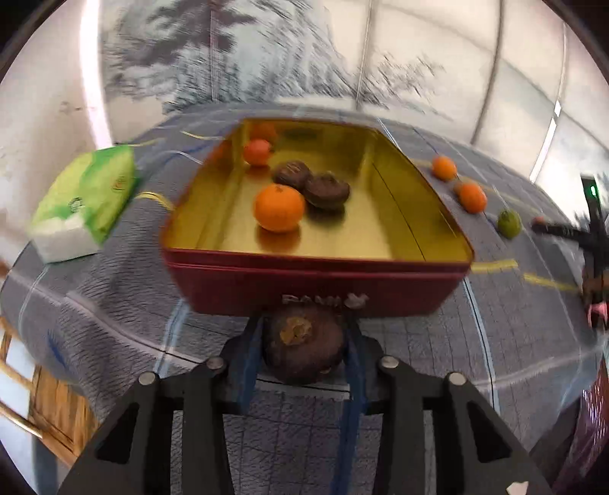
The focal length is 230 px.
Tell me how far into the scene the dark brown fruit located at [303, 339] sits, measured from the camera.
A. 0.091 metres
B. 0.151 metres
A.
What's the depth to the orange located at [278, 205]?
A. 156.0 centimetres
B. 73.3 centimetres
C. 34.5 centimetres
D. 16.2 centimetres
D.
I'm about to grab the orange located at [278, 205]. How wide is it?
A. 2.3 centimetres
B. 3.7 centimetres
B.
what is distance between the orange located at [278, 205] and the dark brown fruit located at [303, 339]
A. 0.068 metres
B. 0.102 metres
B.
